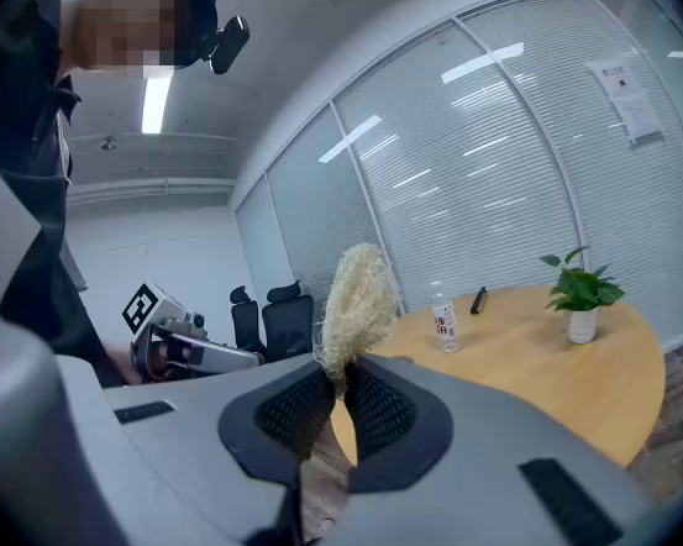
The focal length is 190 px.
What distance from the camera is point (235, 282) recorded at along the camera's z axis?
2496 millimetres

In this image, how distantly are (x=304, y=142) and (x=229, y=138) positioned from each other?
5.350 feet

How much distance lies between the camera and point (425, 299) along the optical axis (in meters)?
1.105

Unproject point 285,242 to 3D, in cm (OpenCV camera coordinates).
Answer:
(-59.2, -31.8, 192.2)

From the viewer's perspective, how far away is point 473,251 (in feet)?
2.861

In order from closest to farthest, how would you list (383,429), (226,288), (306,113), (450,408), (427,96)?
(450,408)
(383,429)
(427,96)
(306,113)
(226,288)

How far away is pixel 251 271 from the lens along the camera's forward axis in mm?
2576

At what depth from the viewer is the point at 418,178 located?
0.980 metres

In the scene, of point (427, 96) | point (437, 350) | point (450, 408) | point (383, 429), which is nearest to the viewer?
point (450, 408)

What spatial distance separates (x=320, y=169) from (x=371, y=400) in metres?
1.669

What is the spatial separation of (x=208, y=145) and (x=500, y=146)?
3458mm

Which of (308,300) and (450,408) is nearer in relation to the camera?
(450,408)

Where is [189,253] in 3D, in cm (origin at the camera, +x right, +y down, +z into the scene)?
(-210.9, -23.6, 217.8)

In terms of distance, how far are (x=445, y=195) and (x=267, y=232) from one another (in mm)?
1904

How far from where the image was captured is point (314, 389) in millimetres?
87

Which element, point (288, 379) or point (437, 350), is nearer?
point (288, 379)

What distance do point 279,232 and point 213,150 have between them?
203.1 cm

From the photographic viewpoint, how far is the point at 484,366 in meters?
0.390

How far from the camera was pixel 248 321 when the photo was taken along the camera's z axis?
1.811 meters

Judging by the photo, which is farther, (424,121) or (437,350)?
(424,121)

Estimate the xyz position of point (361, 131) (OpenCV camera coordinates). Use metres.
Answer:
(0.139, -1.016, 1.128)

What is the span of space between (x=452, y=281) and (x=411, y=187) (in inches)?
23.97

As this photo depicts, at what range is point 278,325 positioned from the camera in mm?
1487
